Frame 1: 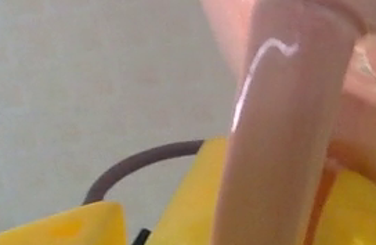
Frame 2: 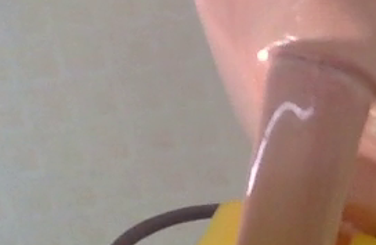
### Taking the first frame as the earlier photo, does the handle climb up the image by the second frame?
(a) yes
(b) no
(b)

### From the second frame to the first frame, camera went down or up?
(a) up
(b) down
(b)

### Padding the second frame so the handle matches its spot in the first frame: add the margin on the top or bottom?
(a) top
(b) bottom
(b)

